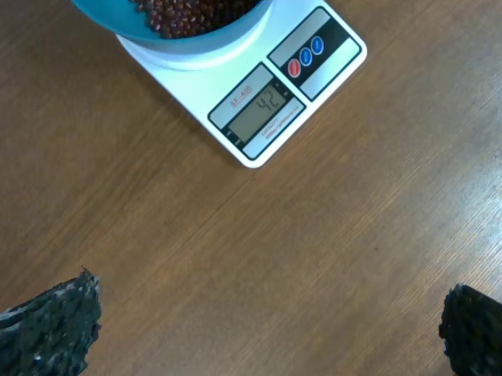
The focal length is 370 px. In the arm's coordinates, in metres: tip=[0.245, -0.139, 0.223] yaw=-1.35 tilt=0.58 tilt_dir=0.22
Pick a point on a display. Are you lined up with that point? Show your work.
Display: pixel (270, 101)
Going straight down, the gripper lands at: (277, 242)
Offset right in the picture ≈ -0.007 m
Offset up in the picture ≈ 0.121 m
Picture right, in the arm's axes = (cos(yaw), sin(yaw)) = (cos(-1.35), sin(-1.35)) = (0.219, -0.976)
Picture up, in the arm's axes = (-sin(yaw), cos(yaw)) = (0.976, 0.219)
Move = offset right × picture right + offset up × picture up = -0.007 × (0.219, -0.976) + 0.121 × (0.976, 0.219) = (0.117, 0.033) m
New position = tip + move = (0.245, -0.139) + (0.117, 0.033) = (0.362, -0.106) m
Length of the move = √(0.117² + 0.033²) = 0.122 m
Lined up (within 0.02 m)? 0.122 ≥ 0.02, so no
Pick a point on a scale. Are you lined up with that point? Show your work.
Scale: pixel (252, 86)
Going straight down, the gripper lands at: (277, 242)
Offset right in the picture ≈ -0.022 m
Offset up in the picture ≈ 0.133 m
Picture right, in the arm's axes = (cos(yaw), sin(yaw)) = (cos(-1.35), sin(-1.35)) = (0.219, -0.976)
Picture up, in the arm's axes = (-sin(yaw), cos(yaw)) = (0.976, 0.219)
Move = offset right × picture right + offset up × picture up = -0.022 × (0.219, -0.976) + 0.133 × (0.976, 0.219) = (0.125, 0.051) m
New position = tip + move = (0.245, -0.139) + (0.125, 0.051) = (0.370, -0.088) m
Length of the move = √(0.125² + 0.051²) = 0.135 m
Lined up (within 0.02 m)? 0.135 ≥ 0.02, so no
